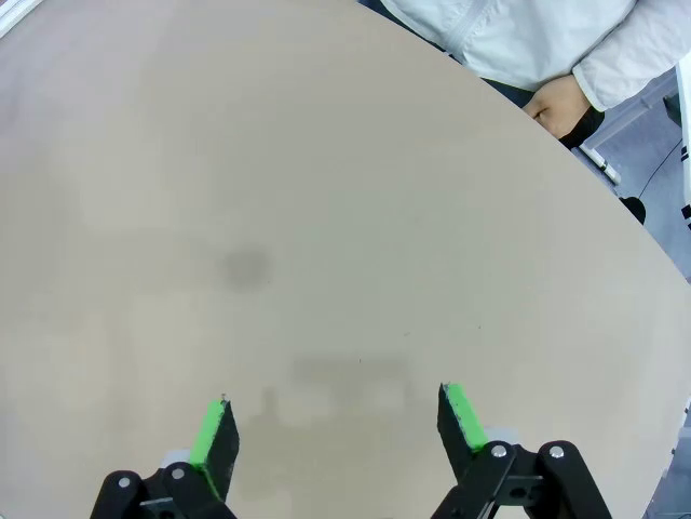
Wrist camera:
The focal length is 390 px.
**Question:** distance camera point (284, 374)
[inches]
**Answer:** 9.8in

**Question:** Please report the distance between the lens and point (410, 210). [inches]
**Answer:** 10.4in

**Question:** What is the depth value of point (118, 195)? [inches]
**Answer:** 10.8in

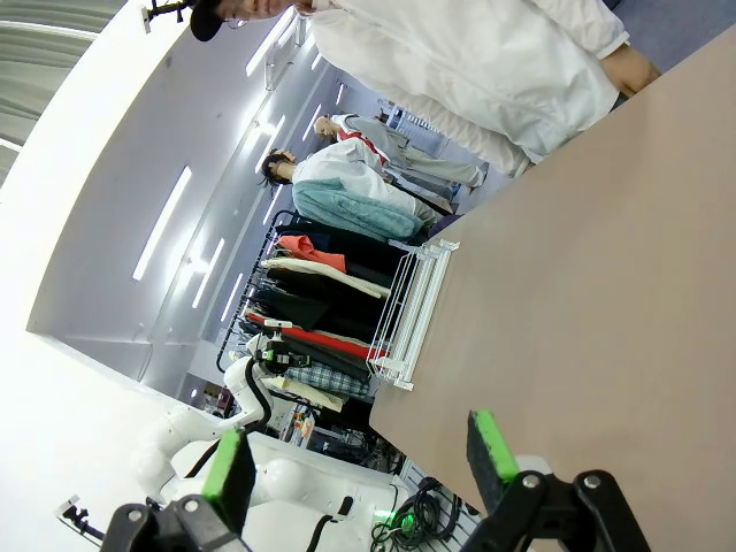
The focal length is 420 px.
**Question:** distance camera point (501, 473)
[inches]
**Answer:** 4.4in

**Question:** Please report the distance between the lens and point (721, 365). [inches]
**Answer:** 10.8in

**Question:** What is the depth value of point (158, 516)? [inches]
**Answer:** 3.9in

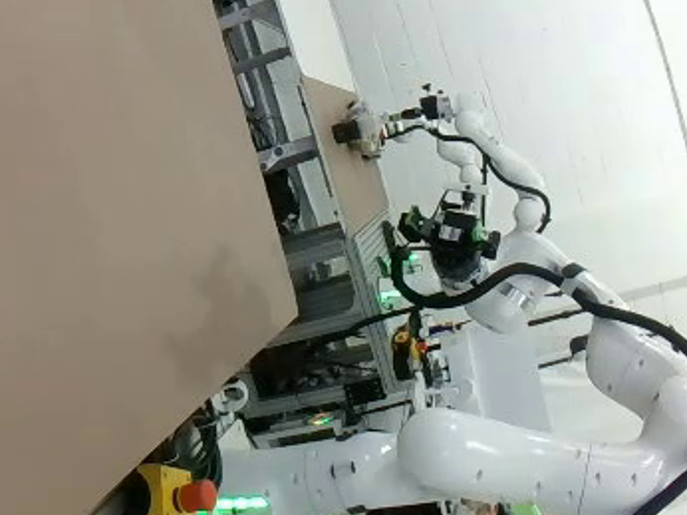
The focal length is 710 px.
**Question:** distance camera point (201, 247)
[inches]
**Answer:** 33.9in

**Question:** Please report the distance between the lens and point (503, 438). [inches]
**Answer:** 35.0in

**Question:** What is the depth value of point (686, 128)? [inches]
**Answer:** 134.5in

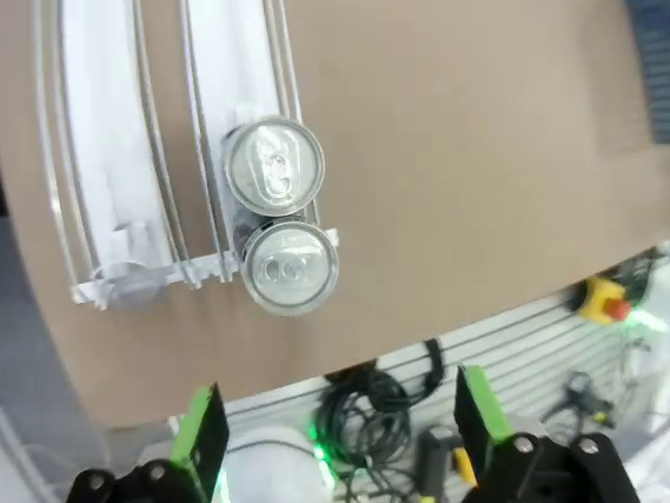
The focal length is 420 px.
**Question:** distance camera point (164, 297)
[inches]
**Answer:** 14.3in

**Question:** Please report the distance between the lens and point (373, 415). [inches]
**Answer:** 23.2in

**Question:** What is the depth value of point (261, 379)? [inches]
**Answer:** 15.9in

